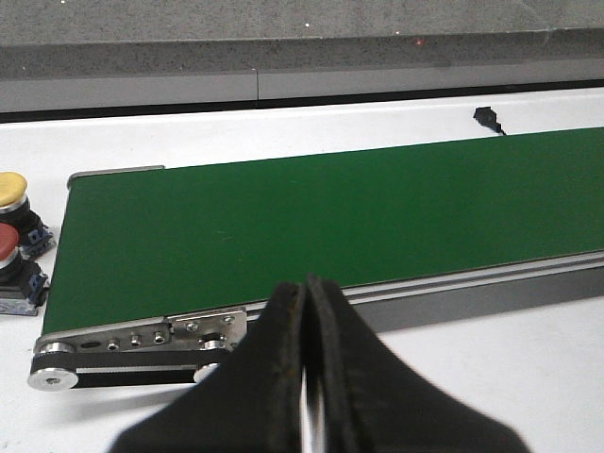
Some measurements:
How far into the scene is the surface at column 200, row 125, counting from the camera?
about 0.573 m
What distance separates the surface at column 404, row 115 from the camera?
about 0.617 m
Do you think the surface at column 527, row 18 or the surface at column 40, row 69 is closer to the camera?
the surface at column 40, row 69
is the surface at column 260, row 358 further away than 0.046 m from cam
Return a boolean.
true
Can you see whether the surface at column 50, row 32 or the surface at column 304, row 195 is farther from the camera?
the surface at column 50, row 32
